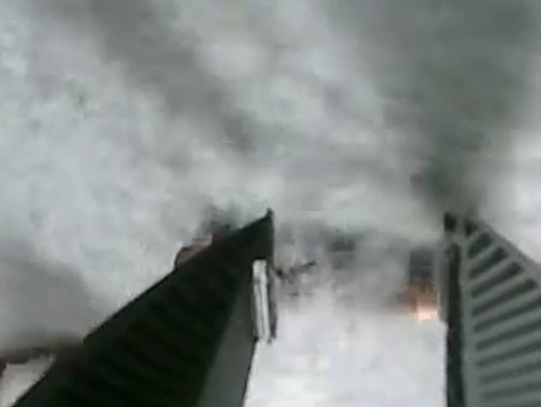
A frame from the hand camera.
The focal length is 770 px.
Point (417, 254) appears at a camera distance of 134 mm.
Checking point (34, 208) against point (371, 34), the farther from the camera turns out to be point (34, 208).
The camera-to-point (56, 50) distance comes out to 113 mm.
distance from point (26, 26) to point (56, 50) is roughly 5 mm
